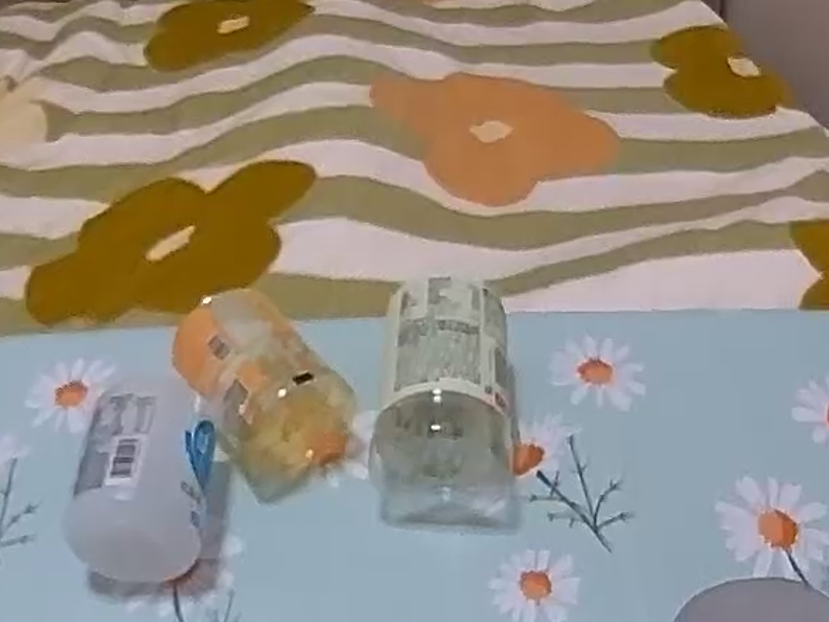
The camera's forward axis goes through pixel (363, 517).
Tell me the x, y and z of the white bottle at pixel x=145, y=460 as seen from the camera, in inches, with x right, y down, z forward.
[-3.5, 0.4, 13.8]
